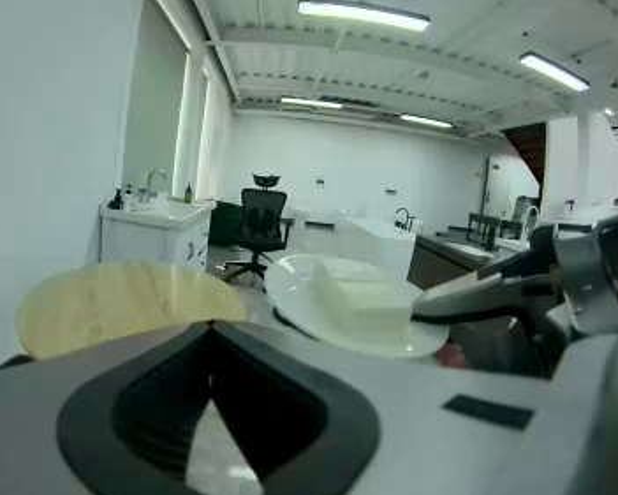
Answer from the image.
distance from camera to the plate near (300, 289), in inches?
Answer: Somewhere near 9.0 in.
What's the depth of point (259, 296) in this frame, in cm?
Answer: Roughly 233.8 cm from the viewpoint.
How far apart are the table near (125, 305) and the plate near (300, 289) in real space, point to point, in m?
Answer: Estimated: 0.543 m.
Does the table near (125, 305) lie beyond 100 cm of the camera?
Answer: no
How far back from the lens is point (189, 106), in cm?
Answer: Depth: 250.6 cm.
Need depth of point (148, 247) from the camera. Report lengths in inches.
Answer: Around 47.6 in.
